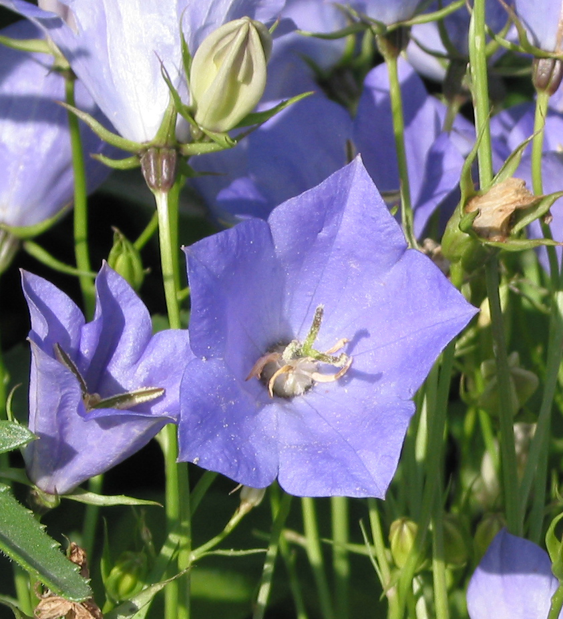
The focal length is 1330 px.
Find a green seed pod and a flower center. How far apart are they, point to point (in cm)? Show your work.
Green seed pod: at (230, 73), depth ≈ 15.7 cm
Flower center: at (300, 364), depth ≈ 17.4 cm
Difference across the image ≈ 3.6 cm
Depth difference = 17.4 - 15.7 = 1.7 cm
Total distance = √(difference across the image² + depth difference²) = √(3.6² + 1.7²) = 4.0 cm
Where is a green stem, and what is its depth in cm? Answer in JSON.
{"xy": [503, 400], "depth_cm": 16.3}
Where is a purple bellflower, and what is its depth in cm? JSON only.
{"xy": [312, 342], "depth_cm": 17.0}
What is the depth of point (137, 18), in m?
0.167
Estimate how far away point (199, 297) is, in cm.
14.7
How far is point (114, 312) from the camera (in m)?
0.157
